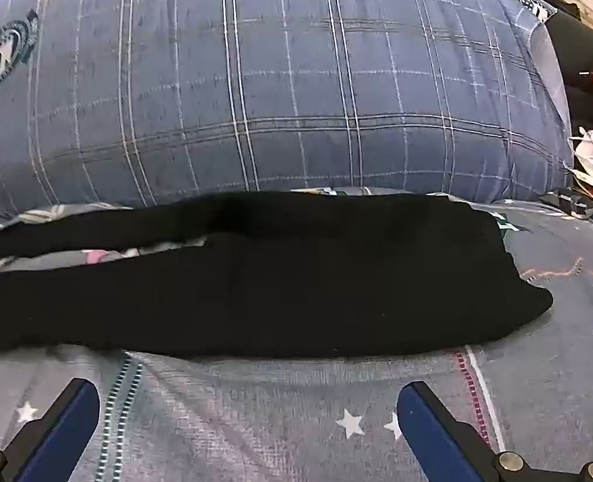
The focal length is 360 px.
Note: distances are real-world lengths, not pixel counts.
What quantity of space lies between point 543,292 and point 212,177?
42.7 centimetres

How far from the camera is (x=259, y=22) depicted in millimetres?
446

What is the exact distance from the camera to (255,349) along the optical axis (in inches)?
8.75

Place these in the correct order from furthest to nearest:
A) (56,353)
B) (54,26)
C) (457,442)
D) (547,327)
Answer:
(54,26) > (547,327) > (56,353) > (457,442)

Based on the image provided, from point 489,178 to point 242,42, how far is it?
1.421 feet

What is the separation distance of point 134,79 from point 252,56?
16.9 centimetres

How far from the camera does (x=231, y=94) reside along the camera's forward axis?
1.514ft

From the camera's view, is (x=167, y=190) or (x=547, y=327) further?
(x=167, y=190)

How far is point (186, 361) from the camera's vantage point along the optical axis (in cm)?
21.4

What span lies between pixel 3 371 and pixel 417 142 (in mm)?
557

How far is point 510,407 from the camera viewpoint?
0.188m

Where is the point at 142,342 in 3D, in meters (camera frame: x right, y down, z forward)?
(-0.103, 0.068, 0.221)

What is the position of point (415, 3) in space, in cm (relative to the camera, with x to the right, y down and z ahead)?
(20.1, -37.8, 46.2)

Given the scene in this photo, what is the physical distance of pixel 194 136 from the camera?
0.468m

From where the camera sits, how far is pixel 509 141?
51.6 cm

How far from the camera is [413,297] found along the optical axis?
0.260 metres

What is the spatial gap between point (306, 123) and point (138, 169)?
9.59 inches

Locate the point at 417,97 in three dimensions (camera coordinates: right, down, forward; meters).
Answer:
(0.182, -0.213, 0.486)

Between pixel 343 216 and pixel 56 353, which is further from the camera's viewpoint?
pixel 343 216

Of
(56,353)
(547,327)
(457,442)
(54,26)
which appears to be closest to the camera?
(457,442)

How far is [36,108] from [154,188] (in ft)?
0.785

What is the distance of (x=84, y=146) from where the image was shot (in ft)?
1.466

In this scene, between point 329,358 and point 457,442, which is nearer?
point 457,442
